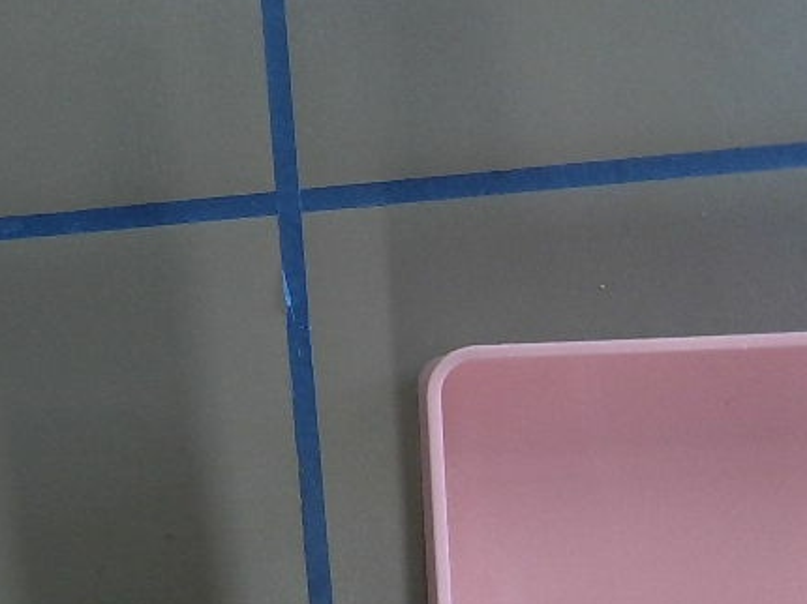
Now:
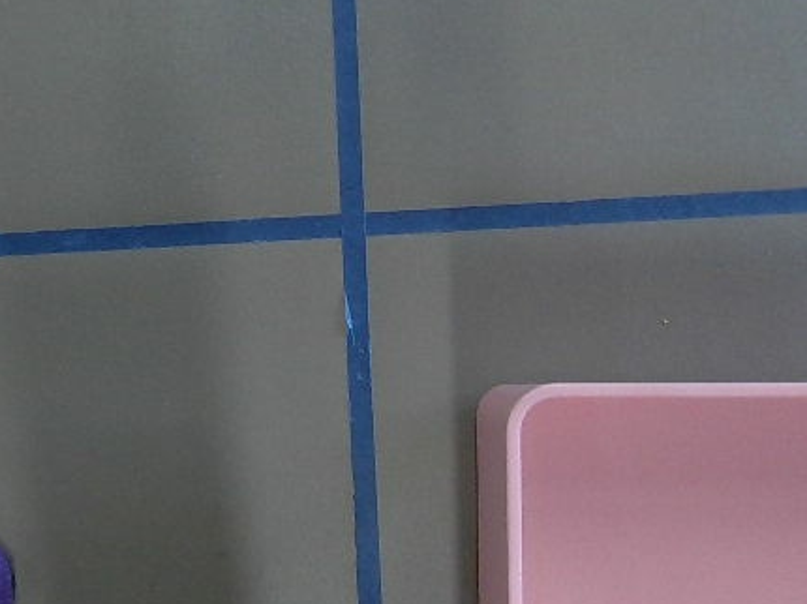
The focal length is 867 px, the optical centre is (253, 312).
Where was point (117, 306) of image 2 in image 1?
[56, 292]
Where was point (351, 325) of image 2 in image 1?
[290, 302]
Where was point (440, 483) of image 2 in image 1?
[384, 456]
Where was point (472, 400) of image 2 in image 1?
[412, 372]
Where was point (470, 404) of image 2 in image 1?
[410, 376]
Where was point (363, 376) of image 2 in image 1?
[303, 352]
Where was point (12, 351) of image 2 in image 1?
out of view
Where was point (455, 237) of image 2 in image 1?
[390, 210]
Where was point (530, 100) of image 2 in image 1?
[460, 70]
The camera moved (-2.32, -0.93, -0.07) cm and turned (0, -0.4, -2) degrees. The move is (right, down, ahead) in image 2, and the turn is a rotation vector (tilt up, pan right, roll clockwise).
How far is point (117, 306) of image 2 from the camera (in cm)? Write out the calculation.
Same point in image 1: (56, 292)
Lens distortion: small
Without the rotation = (56, 292) rotated by (0, 0.4, 2) degrees = (63, 285)
Parallax in x = 63 − 117 = -54 px
Pixels from centre = 63 − 253 = -190 px
Depth = (focal length × move right − pixels from centre × move ahead) ÷ parallax = (867 × (-2.32) − (-190) × (-0.07)) ÷ (-54) = (-2011.44 − 13.3) ÷ (-54) = -2024.74 ÷ (-54) = 37.5 cm
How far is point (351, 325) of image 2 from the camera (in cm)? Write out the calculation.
Same point in image 1: (290, 302)
Lens distortion: small
Without the rotation = (290, 302) rotated by (0, 0.4, 2) degrees = (296, 303)
Parallax in x = 296 − 351 = -55 px
Pixels from centre = 296 − 253 = 43 px
Depth = (focal length × move right − pixels from centre × move ahead) ÷ parallax = (867 × (-2.32) − 43 × (-0.07)) ÷ (-55) = (-2011.44 − (-3.01)) ÷ (-55) = -2008.43 ÷ (-55) = 36.5 cm
